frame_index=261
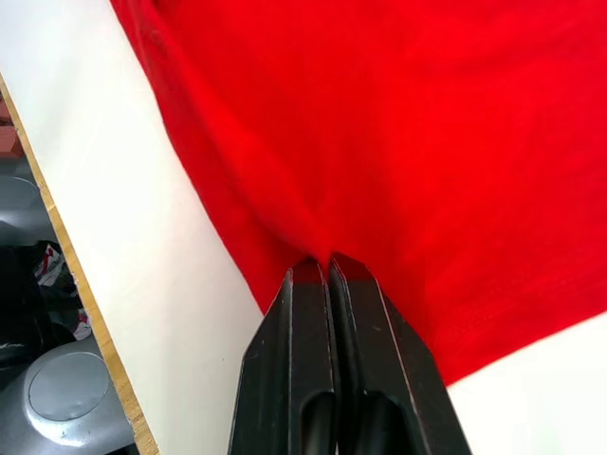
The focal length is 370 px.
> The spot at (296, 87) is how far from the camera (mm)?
Approximately 156 mm
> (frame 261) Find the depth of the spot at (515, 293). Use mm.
Approximately 110 mm
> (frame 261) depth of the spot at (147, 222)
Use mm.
Approximately 166 mm
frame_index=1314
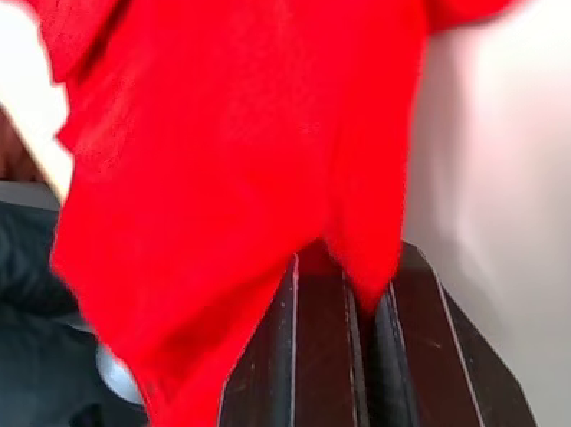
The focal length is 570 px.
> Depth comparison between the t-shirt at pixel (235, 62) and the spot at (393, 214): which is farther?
The t-shirt at pixel (235, 62)
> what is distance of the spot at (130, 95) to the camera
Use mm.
Approximately 147 mm
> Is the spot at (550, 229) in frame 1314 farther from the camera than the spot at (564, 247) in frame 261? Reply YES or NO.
NO
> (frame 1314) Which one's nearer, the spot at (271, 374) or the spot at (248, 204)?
The spot at (271, 374)
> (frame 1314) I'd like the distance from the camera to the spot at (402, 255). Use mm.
Approximately 73 mm
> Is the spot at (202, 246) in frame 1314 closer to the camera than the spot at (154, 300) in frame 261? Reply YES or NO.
YES
